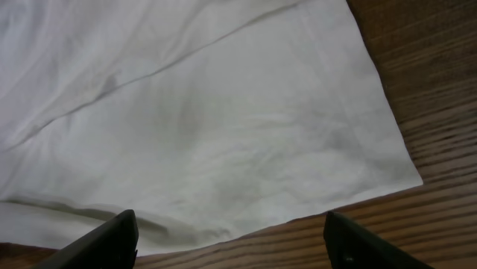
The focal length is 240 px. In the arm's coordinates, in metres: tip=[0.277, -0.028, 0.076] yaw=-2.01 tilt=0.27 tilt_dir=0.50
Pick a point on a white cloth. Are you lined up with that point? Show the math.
White cloth: at (196, 114)
Where the gripper would land: (262, 150)
Offset right in the picture ≈ -0.052 m
Offset up in the picture ≈ 0.023 m
Picture right, in the arm's axes = (cos(yaw), sin(yaw)) = (cos(-2.01), sin(-2.01)) = (-0.425, -0.905)
Picture up, in the arm's axes = (-sin(yaw), cos(yaw)) = (0.905, -0.425)
Move = offset right × picture right + offset up × picture up = -0.052 × (-0.425, -0.905) + 0.023 × (0.905, -0.425) = (0.043, 0.037) m
Goal = tip + move = (0.277, -0.028) + (0.043, 0.037) = (0.320, 0.009) m
Distance to move = √(0.043² + 0.037²) = 0.057 m
Lined up (within 0.02 m)? 0.057 ≥ 0.02, so no
